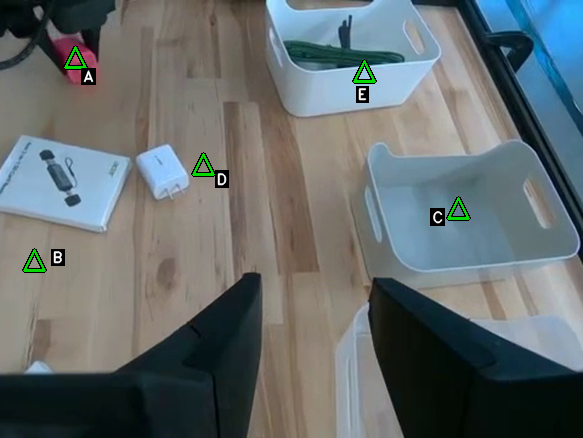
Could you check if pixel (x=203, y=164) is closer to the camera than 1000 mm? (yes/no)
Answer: yes
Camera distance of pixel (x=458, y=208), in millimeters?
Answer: 473 mm
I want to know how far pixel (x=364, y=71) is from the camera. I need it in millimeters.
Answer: 452 mm
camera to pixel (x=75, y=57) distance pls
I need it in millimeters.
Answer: 415 mm
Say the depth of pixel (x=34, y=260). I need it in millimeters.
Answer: 362 mm
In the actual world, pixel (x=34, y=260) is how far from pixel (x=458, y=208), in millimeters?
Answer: 457 mm
